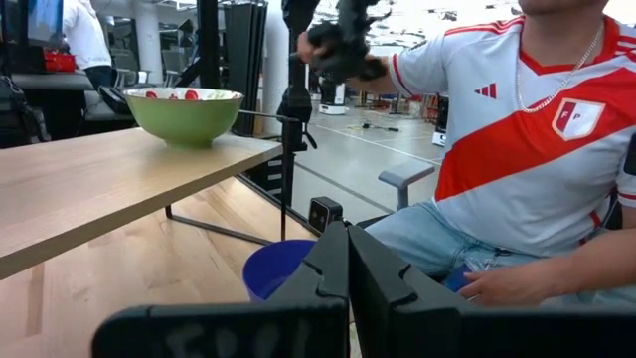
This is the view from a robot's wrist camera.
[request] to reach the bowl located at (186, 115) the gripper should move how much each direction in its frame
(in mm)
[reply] left 150 millimeters, up 7 millimeters and forward 237 millimeters
